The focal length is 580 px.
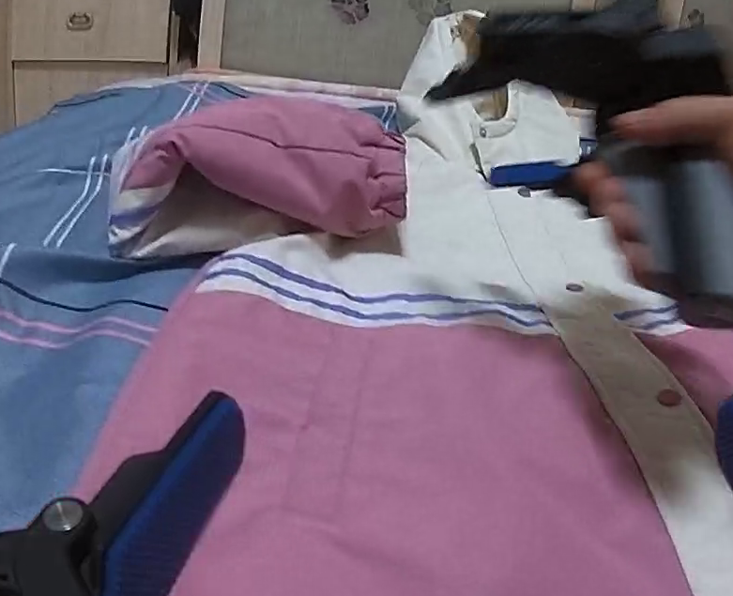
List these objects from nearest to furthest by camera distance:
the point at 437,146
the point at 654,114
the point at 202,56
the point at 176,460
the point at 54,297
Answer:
the point at 176,460 → the point at 654,114 → the point at 54,297 → the point at 437,146 → the point at 202,56

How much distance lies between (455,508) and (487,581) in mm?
38

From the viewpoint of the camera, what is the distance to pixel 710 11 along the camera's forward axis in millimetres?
1049

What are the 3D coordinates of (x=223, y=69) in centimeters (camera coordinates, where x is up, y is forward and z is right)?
(46.6, 112.6, -31.7)

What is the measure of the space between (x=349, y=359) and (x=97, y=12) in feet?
3.891

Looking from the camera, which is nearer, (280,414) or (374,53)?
(280,414)

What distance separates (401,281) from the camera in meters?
0.424

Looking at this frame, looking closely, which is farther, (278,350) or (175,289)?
(175,289)

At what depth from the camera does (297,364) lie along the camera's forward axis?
1.014 feet

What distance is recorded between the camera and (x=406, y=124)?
2.292 ft

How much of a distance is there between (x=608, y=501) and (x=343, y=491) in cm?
12.5

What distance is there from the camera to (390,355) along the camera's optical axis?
32.8cm

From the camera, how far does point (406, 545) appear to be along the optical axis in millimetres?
218

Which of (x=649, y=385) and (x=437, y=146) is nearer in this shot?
(x=649, y=385)

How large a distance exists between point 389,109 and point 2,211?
22.37 inches

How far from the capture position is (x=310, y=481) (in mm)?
241

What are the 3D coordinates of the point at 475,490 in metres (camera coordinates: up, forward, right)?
(-0.087, 0.245, 0.046)

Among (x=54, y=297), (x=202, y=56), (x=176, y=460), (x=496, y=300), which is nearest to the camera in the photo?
(x=176, y=460)

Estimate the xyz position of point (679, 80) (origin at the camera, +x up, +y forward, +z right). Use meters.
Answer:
(0.096, 0.214, 0.137)

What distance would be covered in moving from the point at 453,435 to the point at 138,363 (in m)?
0.167

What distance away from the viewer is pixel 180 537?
91 millimetres

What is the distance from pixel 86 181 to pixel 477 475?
47.3 centimetres

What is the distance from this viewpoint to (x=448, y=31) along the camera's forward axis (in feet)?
2.403
